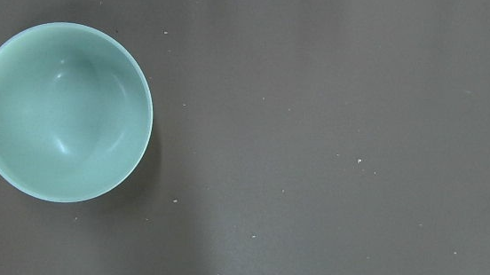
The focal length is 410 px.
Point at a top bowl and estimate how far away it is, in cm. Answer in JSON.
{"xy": [63, 112], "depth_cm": 35.6}
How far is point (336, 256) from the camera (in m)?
0.37
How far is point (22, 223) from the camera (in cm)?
37.3
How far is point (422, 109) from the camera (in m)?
0.36
